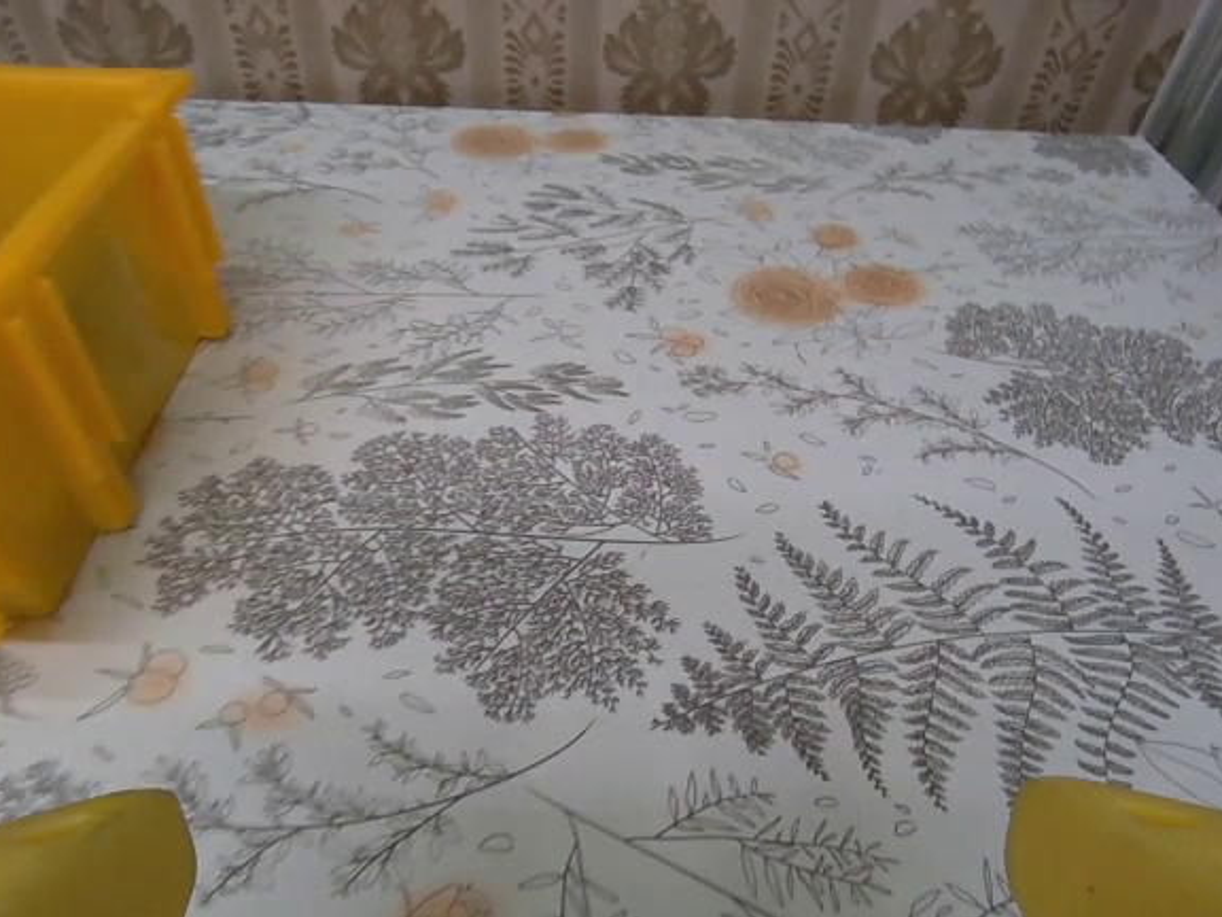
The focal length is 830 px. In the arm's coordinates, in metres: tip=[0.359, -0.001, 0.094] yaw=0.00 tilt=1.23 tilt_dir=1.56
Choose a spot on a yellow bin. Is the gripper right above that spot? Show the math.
Yellow bin: pixel (56, 196)
Where the gripper would land: below the picture
Gap right in the picture ≈ -0.130 m
Gap up in the picture ≈ 0.155 m
Picture right, in the arm's axes = (cos(yaw), sin(yaw)) = (cos(0.00), sin(0.00)) = (1.000, 0.000)
Picture up, in the arm's axes = (-sin(yaw), cos(yaw)) = (0.000, 1.000)
Move = gap right × picture right + gap up × picture up = -0.130 × (1.000, 0.000) + 0.155 × (0.000, 1.000) = (-0.130, 0.155) m
Target = tip + move = (0.359, -0.001) + (-0.130, 0.155) = (0.229, 0.154) m
Length of the move = √((-0.130)² + 0.155²) = 0.202 m
Lined up (within 0.02 m)? 0.202 ≥ 0.02, so no
